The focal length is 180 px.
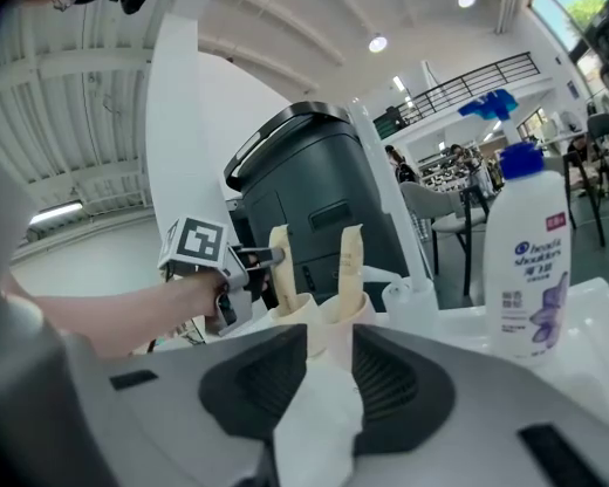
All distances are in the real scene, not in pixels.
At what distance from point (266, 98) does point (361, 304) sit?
2.989 m

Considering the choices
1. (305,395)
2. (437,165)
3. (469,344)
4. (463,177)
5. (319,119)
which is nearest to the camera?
(469,344)

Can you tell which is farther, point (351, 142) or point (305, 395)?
point (351, 142)

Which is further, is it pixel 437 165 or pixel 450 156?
pixel 437 165

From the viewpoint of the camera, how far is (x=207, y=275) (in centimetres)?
22.4

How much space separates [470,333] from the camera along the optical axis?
0.486ft

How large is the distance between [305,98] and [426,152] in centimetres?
433.2

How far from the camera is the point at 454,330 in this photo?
0.167 meters

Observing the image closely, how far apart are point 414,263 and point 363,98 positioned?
631.9 centimetres

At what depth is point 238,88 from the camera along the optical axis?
6.070ft

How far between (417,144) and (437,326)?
570.0 cm

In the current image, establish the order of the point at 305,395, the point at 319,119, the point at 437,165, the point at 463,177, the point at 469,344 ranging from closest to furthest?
1. the point at 469,344
2. the point at 305,395
3. the point at 319,119
4. the point at 463,177
5. the point at 437,165

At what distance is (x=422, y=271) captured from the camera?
14.5cm

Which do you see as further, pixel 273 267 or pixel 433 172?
pixel 433 172

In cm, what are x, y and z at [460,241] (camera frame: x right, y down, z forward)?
(128.3, -0.2, 112.9)

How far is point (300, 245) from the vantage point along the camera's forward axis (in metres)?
0.546

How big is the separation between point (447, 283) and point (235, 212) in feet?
5.058

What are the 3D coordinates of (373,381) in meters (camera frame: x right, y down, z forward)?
(0.034, 0.075, 0.078)

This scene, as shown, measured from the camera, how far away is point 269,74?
3.687 m

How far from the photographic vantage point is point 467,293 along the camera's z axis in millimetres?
813

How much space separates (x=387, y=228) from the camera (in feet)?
1.426

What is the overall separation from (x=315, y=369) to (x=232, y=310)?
0.167 m

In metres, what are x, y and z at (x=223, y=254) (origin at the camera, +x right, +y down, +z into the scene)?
(-0.105, 0.015, 0.222)
